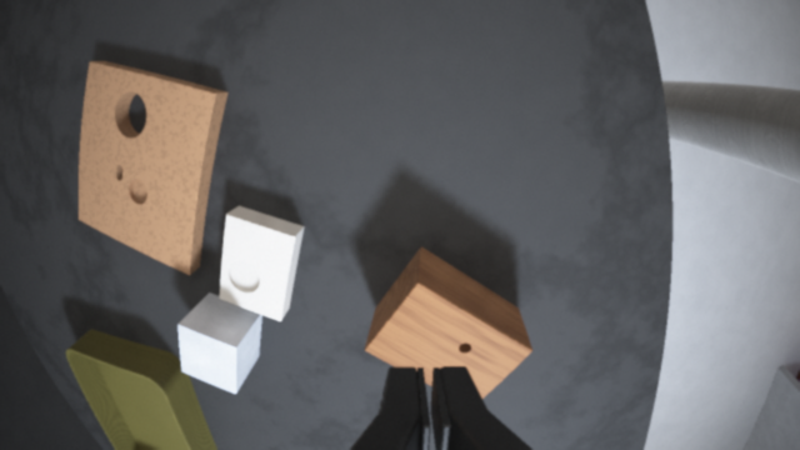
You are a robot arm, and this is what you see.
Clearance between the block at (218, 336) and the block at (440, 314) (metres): 0.09 m
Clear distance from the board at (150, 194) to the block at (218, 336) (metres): 0.02 m
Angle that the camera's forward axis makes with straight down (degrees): 20°
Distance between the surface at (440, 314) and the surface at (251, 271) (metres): 0.13 m
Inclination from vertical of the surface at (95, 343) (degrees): 0°
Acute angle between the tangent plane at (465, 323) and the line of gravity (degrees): 90°
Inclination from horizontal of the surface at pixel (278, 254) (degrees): 0°
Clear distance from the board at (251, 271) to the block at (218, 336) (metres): 0.01 m
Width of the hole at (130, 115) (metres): 0.03 m
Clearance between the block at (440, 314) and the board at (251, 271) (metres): 0.06 m
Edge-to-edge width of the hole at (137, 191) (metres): 0.02 m
